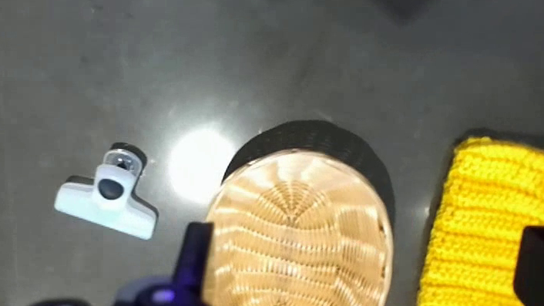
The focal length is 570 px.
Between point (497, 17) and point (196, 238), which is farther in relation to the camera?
point (497, 17)

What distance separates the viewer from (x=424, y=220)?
1.657 feet

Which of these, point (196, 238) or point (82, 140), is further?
point (82, 140)

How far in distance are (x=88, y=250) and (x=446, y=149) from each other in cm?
33.3

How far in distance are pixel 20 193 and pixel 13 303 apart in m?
0.11

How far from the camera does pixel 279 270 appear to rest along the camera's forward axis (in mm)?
510

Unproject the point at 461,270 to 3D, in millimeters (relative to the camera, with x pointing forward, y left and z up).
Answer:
(485, -164, -102)

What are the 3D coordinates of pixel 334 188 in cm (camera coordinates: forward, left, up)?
(46.8, -5.1, -3.0)

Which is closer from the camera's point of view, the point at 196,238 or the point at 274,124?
the point at 196,238

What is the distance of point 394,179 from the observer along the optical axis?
0.50 metres

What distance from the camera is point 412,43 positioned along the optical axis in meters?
0.47

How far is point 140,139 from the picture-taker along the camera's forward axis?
0.49 metres

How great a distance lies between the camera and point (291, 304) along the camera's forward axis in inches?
20.37

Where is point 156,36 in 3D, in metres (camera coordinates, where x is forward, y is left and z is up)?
(0.474, 0.096, 0.096)

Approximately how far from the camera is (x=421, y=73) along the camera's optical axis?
479 mm

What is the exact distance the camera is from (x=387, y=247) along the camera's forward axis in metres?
0.45

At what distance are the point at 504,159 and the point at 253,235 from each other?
0.723 ft

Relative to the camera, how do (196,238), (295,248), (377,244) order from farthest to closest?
1. (295,248)
2. (377,244)
3. (196,238)

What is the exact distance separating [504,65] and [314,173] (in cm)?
18.2

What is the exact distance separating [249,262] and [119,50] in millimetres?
216

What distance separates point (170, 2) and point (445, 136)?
0.26 metres

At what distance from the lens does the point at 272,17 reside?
0.47m

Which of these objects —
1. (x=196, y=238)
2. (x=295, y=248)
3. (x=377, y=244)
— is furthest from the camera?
(x=295, y=248)
